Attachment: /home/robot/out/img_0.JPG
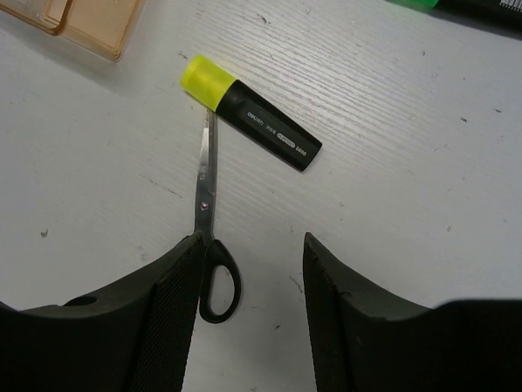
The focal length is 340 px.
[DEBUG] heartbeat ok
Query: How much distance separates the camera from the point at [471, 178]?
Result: Roughly 22.7 cm
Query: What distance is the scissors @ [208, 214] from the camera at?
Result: Roughly 25.2 cm
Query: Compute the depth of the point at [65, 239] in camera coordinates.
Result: Roughly 27.2 cm
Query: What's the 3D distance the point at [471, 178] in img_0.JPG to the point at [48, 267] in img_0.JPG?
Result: Roughly 32.6 cm
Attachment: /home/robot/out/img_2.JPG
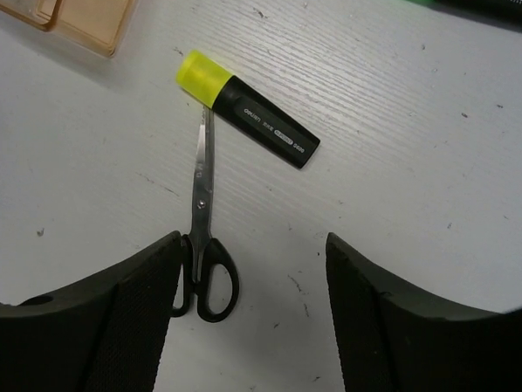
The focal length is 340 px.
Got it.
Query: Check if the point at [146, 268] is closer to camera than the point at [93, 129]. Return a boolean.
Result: True
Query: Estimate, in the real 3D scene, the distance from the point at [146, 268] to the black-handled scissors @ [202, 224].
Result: Roughly 14.5 cm
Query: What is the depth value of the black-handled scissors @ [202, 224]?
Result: Roughly 25.0 cm
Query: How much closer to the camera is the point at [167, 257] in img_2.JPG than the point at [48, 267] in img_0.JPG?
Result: 14.9 cm
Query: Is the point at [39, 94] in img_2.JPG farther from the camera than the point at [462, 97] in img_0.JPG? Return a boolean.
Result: True
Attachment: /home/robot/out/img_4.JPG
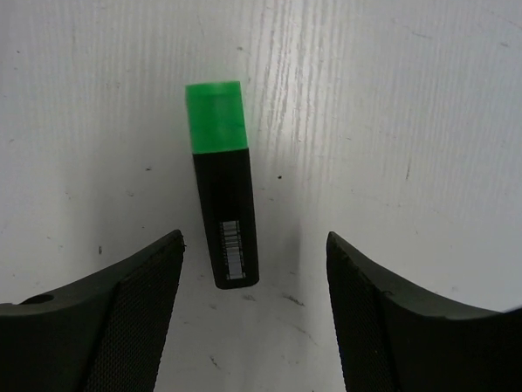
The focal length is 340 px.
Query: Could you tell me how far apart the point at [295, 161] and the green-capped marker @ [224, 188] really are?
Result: Roughly 4.1 cm
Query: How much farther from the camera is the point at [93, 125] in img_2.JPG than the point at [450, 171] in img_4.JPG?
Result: 7.0 cm
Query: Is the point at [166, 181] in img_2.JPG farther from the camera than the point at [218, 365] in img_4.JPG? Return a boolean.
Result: True
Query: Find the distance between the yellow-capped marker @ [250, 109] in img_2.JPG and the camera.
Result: Roughly 22.6 cm
